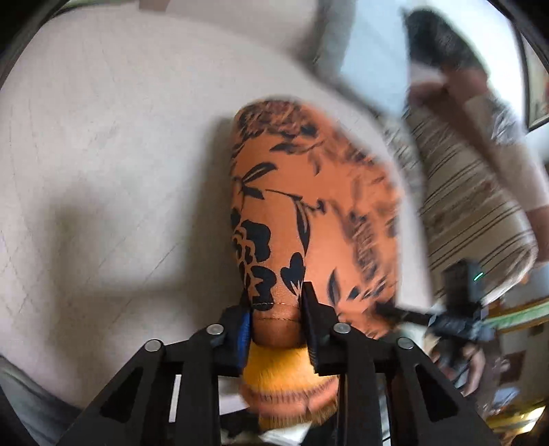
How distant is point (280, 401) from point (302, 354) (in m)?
0.04

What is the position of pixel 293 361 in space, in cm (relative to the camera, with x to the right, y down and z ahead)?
(0.9, 6.5, 9.4)

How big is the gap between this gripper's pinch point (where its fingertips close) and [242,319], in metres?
0.05

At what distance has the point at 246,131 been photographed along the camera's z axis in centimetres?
15.4

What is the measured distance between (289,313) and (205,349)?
0.148 ft

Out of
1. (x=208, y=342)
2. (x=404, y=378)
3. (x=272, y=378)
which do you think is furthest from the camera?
(x=272, y=378)

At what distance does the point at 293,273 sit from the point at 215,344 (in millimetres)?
53

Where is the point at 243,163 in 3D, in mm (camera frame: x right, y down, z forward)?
(-23, -49, 142)

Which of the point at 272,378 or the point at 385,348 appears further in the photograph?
the point at 272,378

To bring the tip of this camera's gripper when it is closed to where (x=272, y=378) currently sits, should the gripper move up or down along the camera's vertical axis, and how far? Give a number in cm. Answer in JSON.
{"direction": "down", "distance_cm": 4.2}

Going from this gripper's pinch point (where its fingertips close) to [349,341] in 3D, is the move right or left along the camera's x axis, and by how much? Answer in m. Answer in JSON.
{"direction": "right", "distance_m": 0.027}

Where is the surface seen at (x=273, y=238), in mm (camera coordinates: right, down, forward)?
(-1, 3, 112)

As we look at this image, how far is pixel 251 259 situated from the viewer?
109 mm

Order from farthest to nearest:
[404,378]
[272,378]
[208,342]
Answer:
1. [272,378]
2. [208,342]
3. [404,378]

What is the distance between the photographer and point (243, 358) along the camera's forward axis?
66 millimetres

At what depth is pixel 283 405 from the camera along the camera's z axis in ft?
0.32

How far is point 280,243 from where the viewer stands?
0.11 metres

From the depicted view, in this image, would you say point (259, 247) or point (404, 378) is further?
point (259, 247)

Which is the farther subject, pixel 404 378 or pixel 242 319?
pixel 242 319

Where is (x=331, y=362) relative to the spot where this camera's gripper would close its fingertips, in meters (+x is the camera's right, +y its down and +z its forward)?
(0.019, 0.009, -0.070)

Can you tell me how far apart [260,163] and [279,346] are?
11.7 centimetres

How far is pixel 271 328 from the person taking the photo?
9.1cm

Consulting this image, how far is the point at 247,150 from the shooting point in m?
0.15

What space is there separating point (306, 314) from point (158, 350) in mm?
65

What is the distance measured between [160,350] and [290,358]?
6.4 centimetres

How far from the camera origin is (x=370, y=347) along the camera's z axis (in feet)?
0.21

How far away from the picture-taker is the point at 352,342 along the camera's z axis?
2.52 inches
